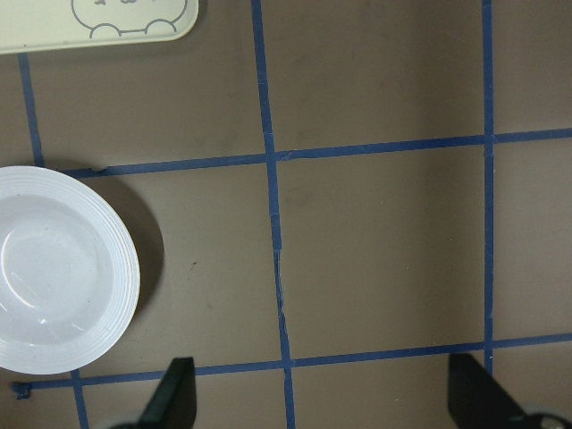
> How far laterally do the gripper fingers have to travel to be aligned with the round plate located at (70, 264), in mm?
left: 253 millimeters
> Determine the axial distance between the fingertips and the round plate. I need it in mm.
294 millimeters
